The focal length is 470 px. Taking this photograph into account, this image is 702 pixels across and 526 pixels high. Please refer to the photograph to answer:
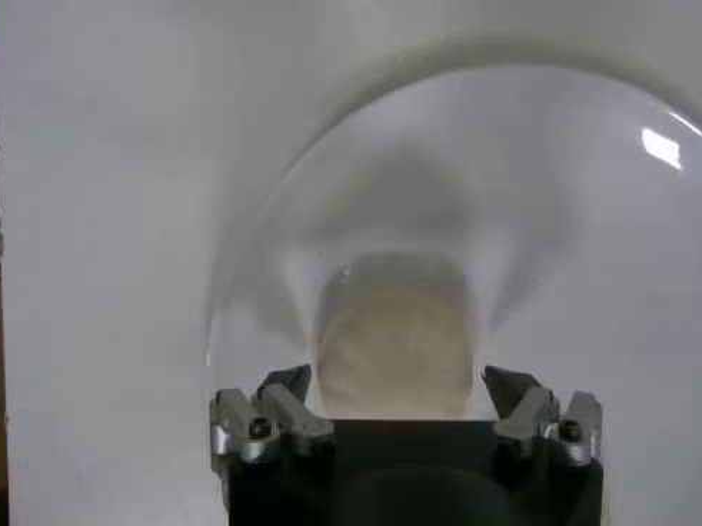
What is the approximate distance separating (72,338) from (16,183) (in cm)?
8.3

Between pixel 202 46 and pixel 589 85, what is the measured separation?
0.641 feet

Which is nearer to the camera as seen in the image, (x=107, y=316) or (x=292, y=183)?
(x=292, y=183)

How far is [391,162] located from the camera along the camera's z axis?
0.232 meters

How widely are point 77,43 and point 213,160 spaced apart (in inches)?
3.49

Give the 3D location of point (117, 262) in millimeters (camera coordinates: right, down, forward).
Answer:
(-120, 0, 249)

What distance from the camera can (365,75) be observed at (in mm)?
245

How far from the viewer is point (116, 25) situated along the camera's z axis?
0.243 meters

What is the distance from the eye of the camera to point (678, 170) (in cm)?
23.4

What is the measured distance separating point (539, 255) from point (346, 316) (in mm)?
109

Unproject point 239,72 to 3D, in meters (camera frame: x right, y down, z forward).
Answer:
(-0.057, -0.098, 0.244)

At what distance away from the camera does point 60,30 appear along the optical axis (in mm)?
243

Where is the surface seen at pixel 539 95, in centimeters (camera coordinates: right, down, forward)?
(9.3, -8.3, 22.5)

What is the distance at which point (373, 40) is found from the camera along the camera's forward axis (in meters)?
0.244

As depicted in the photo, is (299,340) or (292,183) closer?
(292,183)

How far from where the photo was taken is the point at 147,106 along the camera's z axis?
0.803ft

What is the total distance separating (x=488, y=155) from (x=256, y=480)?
18.3 centimetres

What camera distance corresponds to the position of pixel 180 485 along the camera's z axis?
0.836ft

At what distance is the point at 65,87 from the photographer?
24.4cm

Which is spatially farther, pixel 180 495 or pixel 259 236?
pixel 180 495

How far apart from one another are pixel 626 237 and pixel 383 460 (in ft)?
0.622
